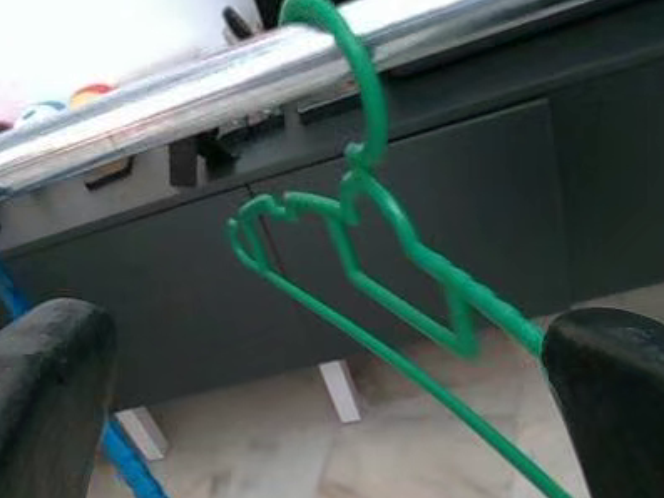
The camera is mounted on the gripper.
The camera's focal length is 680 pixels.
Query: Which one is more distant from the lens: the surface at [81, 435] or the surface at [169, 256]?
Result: The surface at [169, 256]
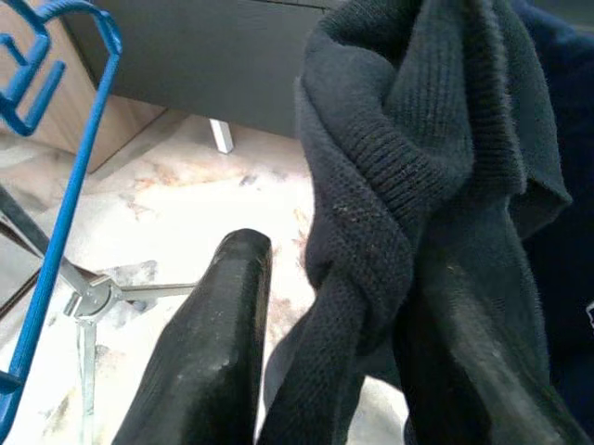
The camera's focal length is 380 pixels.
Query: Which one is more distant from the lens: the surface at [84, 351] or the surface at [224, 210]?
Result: The surface at [224, 210]
